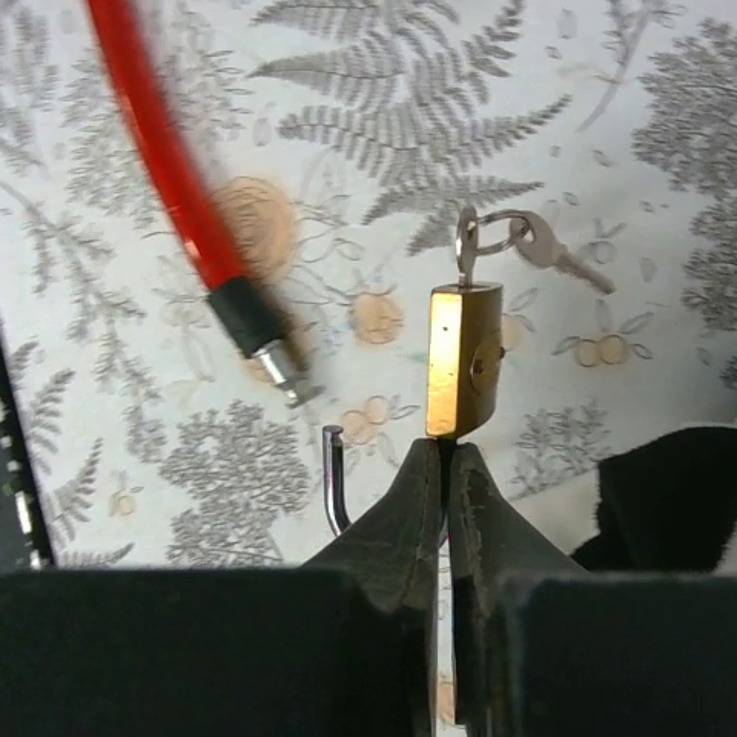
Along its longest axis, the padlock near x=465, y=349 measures 0.033 meters.
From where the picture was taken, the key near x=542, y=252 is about 0.216 meters away.
